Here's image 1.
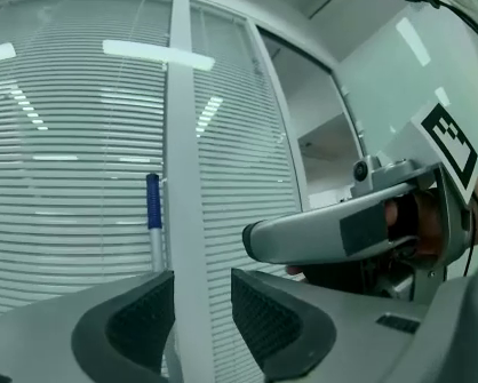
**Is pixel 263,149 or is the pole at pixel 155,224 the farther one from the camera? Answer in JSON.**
{"answer": "pixel 263,149"}

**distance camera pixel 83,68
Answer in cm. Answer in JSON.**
{"answer_cm": 32.0}

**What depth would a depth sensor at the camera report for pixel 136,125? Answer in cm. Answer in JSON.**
{"answer_cm": 38.7}

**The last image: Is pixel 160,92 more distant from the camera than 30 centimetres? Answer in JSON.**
{"answer": true}

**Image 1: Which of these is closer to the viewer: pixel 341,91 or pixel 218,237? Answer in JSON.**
{"answer": "pixel 218,237"}

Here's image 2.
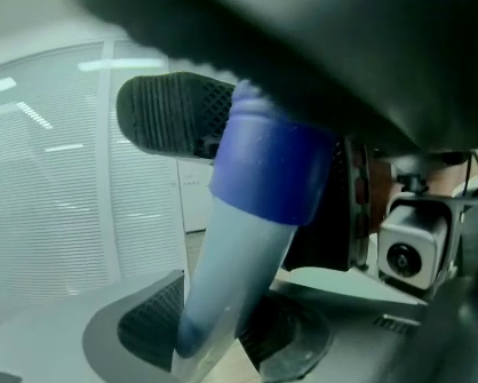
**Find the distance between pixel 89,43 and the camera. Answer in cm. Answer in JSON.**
{"answer_cm": 78.6}

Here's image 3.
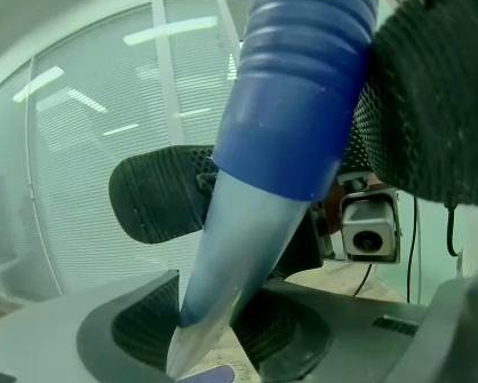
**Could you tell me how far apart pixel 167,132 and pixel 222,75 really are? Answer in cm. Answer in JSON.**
{"answer_cm": 48.7}

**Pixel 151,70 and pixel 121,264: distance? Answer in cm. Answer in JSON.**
{"answer_cm": 129.1}

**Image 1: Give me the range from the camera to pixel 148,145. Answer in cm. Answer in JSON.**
{"answer_cm": 39.4}

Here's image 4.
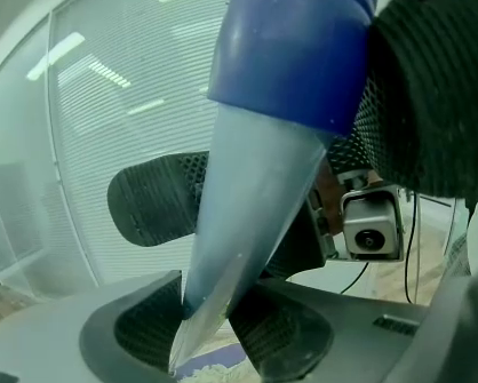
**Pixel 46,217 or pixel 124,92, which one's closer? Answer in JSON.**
{"answer": "pixel 124,92"}

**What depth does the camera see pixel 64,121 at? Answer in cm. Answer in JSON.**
{"answer_cm": 60.4}

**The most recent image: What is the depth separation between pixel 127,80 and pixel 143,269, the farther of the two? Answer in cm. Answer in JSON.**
{"answer_cm": 20.2}

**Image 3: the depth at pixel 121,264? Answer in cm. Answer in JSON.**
{"answer_cm": 92.3}

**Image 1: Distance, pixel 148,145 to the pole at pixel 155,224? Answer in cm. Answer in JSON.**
{"answer_cm": 21.1}

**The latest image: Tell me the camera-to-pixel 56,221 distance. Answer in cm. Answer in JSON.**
{"answer_cm": 71.9}

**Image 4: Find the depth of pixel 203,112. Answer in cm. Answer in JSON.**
{"answer_cm": 66.3}

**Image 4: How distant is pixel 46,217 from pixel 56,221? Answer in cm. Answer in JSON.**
{"answer_cm": 12.3}

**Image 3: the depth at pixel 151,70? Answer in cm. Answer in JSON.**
{"answer_cm": 83.8}

